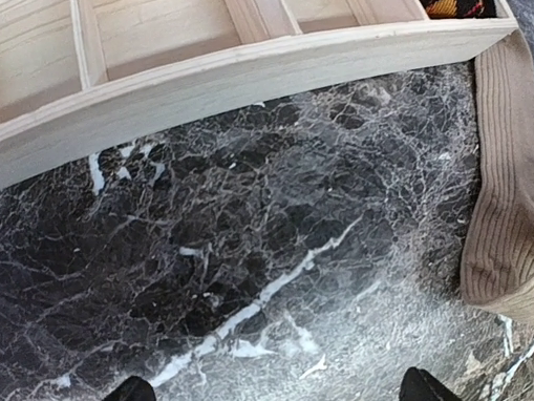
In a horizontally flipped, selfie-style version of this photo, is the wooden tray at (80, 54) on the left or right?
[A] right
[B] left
A
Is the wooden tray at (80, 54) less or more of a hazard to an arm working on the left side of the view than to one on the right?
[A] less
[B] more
B
